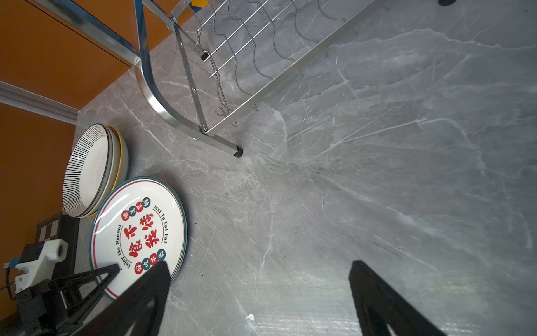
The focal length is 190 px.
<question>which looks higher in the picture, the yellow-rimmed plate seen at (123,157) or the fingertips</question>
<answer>The yellow-rimmed plate seen at (123,157).</answer>
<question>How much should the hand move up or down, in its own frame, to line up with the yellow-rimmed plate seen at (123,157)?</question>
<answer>Down: 8.3 cm.</answer>
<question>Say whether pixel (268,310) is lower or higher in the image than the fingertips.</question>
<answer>Lower.</answer>
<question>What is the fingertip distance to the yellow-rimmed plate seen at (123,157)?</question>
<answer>About 44.5 cm.</answer>
